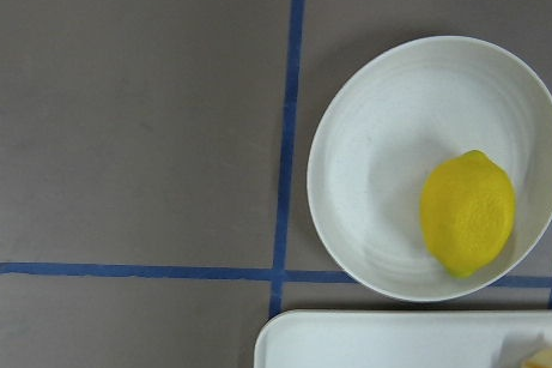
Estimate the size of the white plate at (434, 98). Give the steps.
True size ≈ 19.7 cm
Edge pixels: (340, 265), (533, 71)
Size in pixels = sqrt((533 - 340)^2 + (265 - 71)^2) = 274 px
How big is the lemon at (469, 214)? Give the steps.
True size ≈ 7.4 cm
Edge pixels: (438, 167), (496, 255)
Size in pixels = sqrt((496 - 438)^2 + (255 - 167)^2) = 105 px
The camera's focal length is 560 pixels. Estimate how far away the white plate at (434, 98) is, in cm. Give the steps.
Depth = focal length * true size / size in pixels = 560 * 19.7 / 274 = 40.3 cm
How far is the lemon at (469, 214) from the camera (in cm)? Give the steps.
Depth = focal length * true size / size in pixels = 560 * 7.4 / 105 = 39.5 cm
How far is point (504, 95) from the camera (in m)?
0.420
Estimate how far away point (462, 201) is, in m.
0.388
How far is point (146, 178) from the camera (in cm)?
42.5
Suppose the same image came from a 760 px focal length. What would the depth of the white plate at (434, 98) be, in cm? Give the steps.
Depth = focal length * true size / size in pixels = 760 * 19.7 / 274 = 54.6 cm
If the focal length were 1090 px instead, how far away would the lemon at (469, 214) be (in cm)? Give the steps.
Depth = focal length * true size / size in pixels = 1090 * 7.4 / 105 = 76.8 cm
